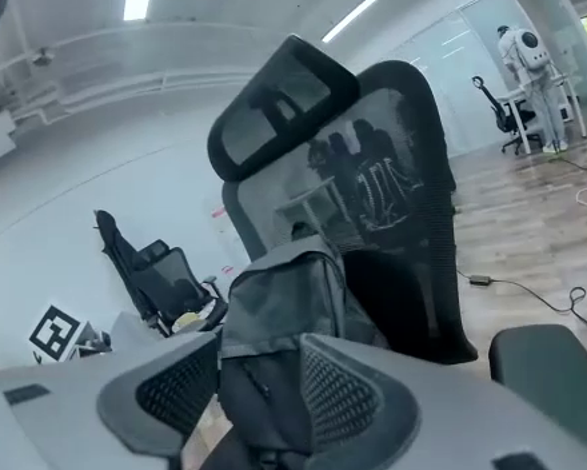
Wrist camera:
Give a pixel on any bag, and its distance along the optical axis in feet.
column 279, row 302, 0.9ft

